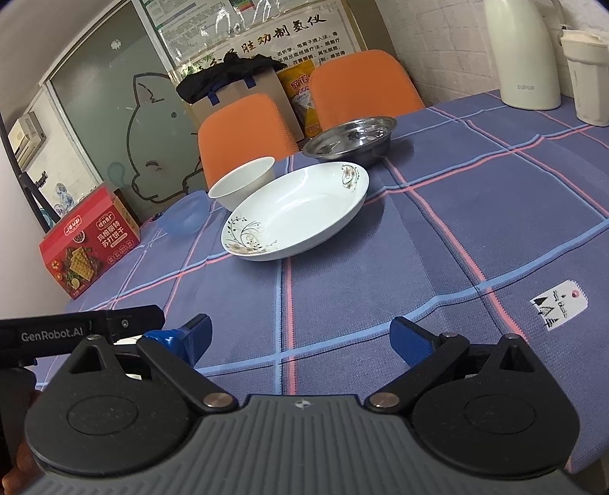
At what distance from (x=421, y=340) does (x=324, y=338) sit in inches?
3.96

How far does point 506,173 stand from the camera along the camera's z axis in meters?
0.238

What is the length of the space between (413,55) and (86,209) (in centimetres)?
127.1

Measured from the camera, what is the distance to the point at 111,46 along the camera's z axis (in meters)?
1.000

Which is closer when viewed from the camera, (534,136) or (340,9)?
(534,136)

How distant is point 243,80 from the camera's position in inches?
41.40

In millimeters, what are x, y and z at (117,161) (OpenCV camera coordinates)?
(-1164, -543, 1433)

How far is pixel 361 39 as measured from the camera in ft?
3.532

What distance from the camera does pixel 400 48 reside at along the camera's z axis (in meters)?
1.018

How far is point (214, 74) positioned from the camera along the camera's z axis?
1036mm

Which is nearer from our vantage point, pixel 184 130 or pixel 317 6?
pixel 317 6

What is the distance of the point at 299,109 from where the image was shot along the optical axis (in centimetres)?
117.5

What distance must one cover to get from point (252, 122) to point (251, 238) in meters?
0.703

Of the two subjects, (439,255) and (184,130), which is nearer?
(439,255)

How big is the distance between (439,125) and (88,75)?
73.00 inches

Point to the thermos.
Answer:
(523,57)

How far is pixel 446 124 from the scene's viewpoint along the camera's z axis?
1.276 feet

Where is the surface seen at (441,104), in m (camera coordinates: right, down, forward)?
(0.276, -0.289, 0.472)
